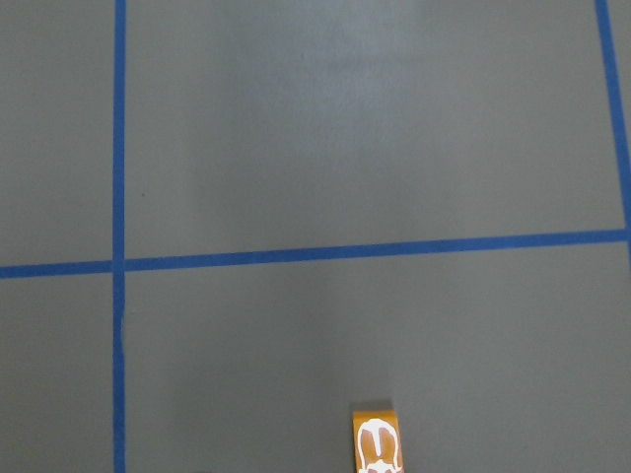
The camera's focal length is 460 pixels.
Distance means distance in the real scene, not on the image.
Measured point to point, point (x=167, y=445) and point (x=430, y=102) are 337mm apart.
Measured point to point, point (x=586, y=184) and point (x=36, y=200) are 439mm apart.
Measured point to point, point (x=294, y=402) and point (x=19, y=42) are 382mm apart.
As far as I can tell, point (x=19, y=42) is 392mm from the camera.
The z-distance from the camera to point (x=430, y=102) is 365mm.
